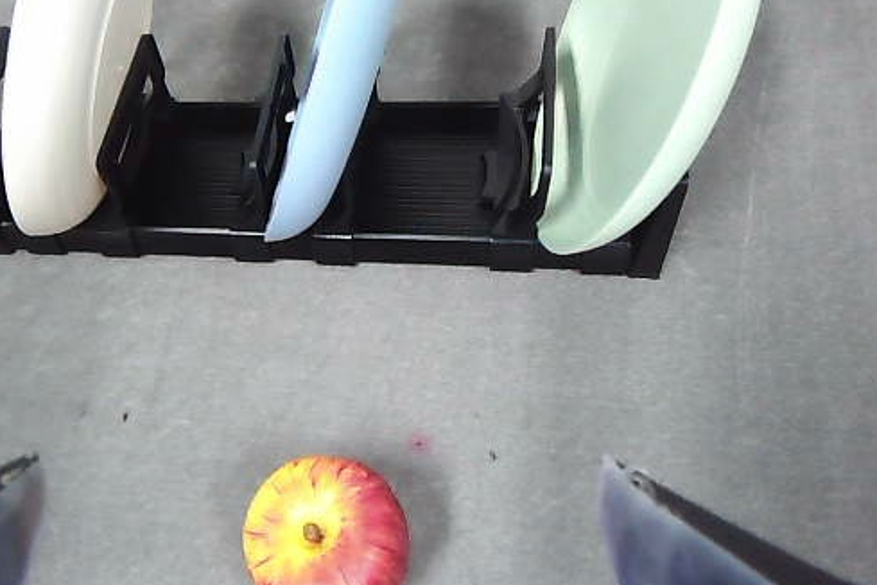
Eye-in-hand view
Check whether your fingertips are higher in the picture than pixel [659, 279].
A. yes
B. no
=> B
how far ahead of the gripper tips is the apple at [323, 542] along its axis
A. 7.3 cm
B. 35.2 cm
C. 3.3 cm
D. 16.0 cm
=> D
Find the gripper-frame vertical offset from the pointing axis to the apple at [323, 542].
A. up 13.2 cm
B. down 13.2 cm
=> B
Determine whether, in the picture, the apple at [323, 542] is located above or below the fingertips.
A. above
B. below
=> B
